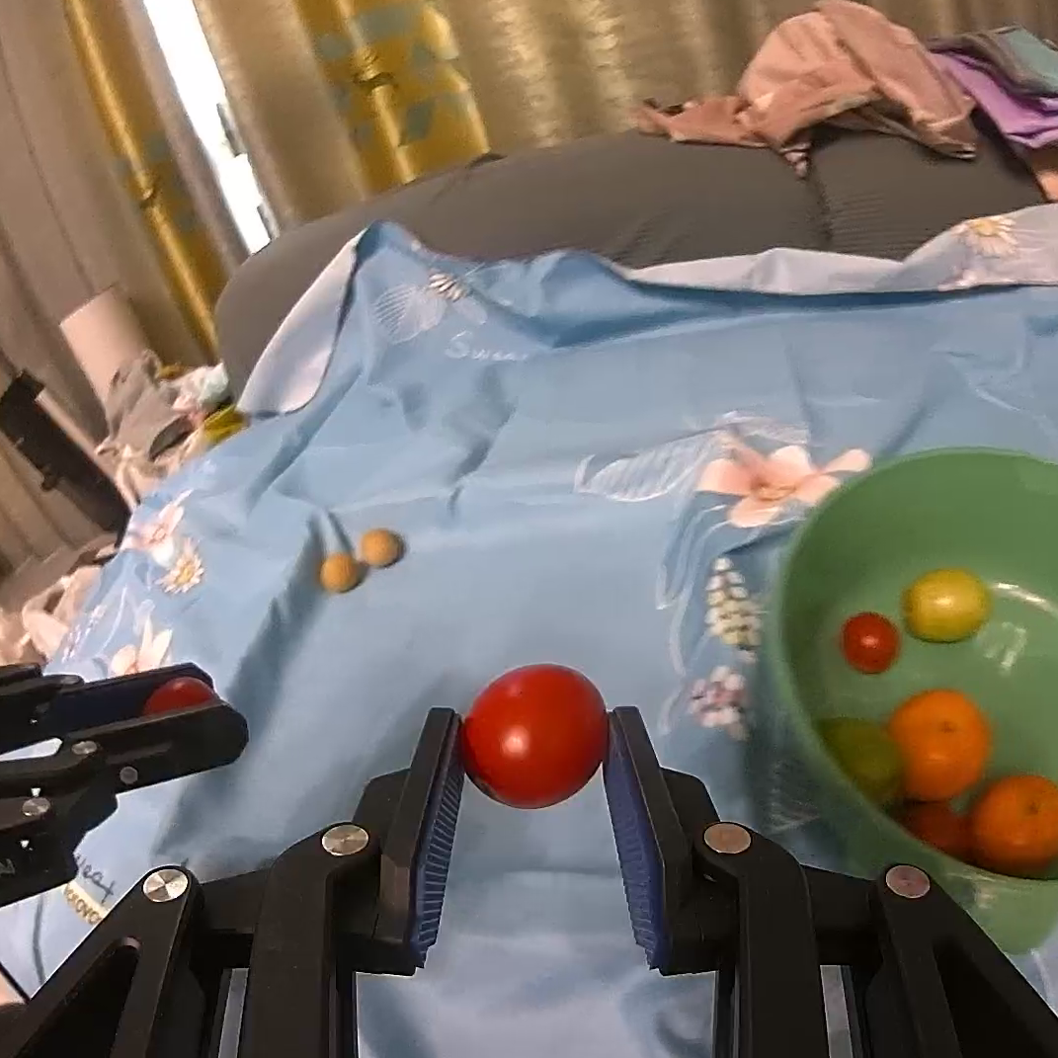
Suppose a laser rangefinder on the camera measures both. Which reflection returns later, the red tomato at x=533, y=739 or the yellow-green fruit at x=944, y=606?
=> the yellow-green fruit
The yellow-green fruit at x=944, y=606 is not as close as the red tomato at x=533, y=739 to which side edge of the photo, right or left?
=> left
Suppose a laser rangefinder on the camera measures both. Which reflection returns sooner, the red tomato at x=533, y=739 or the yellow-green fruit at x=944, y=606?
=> the red tomato
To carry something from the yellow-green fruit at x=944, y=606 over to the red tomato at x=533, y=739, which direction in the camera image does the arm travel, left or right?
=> left
